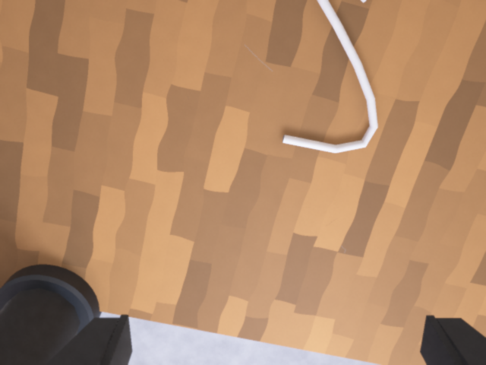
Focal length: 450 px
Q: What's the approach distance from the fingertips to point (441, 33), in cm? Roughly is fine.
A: 26 cm
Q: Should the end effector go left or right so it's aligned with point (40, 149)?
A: left
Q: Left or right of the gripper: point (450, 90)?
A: right
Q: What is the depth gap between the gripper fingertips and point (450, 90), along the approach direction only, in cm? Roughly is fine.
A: 26 cm
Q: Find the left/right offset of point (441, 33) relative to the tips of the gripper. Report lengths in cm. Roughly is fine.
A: right by 14 cm
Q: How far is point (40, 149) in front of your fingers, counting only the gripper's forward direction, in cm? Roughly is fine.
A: 26 cm
